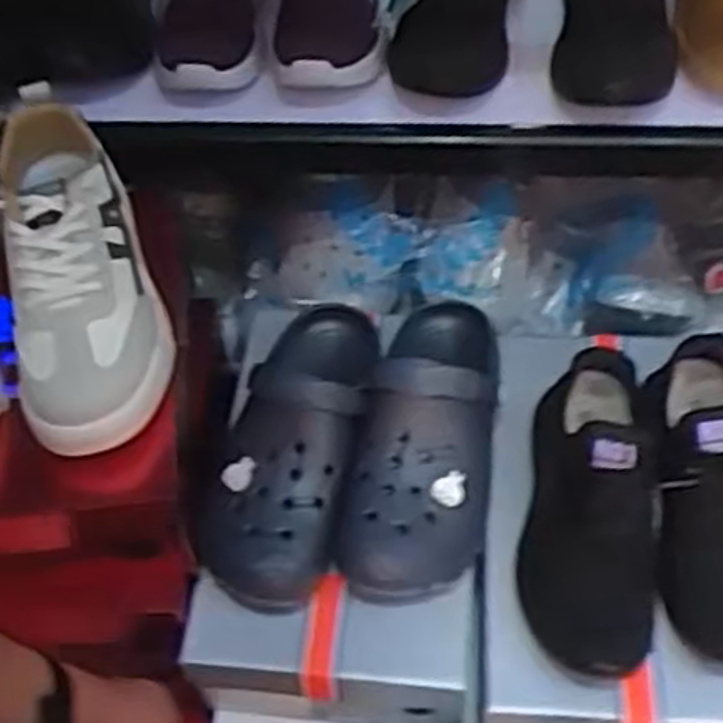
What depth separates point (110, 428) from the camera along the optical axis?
2.180ft

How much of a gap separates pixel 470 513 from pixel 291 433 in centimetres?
14.2

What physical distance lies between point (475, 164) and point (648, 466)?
279mm

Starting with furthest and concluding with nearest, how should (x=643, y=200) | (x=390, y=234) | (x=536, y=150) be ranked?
(x=643, y=200)
(x=390, y=234)
(x=536, y=150)

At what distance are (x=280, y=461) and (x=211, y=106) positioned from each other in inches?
11.65

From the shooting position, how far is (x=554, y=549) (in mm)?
738

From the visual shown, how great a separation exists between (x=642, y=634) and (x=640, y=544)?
6.1cm

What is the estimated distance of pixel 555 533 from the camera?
73.7 cm

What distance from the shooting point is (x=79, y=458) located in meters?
0.680

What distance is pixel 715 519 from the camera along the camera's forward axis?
711mm

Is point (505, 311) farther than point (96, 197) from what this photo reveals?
Yes

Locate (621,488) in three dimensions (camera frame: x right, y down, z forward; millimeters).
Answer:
(176, 85, 716)

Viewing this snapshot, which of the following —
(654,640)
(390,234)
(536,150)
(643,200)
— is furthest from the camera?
(643,200)

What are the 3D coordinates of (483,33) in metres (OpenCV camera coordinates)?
(0.104, -0.279, 0.886)

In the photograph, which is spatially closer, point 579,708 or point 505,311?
point 579,708

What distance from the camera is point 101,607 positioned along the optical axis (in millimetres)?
746

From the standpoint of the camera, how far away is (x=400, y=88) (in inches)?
33.29

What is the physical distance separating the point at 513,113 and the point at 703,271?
334mm

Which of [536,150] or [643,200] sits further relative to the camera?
[643,200]

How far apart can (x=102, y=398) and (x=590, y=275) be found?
1.794 ft

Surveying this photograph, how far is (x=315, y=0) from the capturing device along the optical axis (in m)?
0.858

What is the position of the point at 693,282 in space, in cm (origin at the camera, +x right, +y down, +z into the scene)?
(32.2, -7.7, 102.3)

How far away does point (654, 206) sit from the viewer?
3.431ft
